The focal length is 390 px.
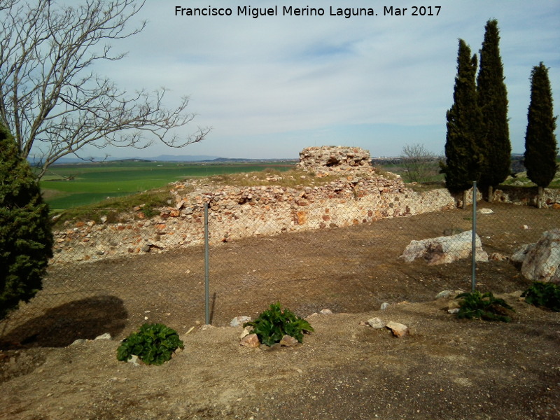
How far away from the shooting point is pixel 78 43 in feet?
28.0

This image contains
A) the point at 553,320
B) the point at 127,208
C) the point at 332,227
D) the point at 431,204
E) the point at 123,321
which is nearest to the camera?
the point at 553,320

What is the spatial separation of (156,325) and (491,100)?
19838mm

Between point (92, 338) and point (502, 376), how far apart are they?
5.34 metres

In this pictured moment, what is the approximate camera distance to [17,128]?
7.89 m

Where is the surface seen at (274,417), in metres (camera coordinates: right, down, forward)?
(-0.05, 1.67, 3.17)

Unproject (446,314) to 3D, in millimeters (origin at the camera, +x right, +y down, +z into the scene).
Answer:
(2378, 1490, 5609)

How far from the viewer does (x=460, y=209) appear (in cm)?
1897

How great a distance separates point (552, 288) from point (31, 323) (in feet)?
26.8

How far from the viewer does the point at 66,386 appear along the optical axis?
12.4ft

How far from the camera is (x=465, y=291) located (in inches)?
279

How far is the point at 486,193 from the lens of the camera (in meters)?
20.4

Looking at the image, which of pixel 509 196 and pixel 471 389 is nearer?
pixel 471 389

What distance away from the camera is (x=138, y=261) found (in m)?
10.2

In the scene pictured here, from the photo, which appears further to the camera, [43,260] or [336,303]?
[336,303]

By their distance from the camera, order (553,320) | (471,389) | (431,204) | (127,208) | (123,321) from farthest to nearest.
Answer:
(431,204) → (127,208) → (123,321) → (553,320) → (471,389)

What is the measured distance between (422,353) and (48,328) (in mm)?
5552

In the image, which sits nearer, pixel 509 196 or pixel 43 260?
pixel 43 260

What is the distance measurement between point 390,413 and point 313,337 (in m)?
1.76

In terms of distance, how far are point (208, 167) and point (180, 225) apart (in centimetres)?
5025

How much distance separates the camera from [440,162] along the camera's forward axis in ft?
62.3

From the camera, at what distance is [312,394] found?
11.4 feet

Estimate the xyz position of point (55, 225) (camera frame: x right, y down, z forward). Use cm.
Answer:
(-578, 39, 1015)
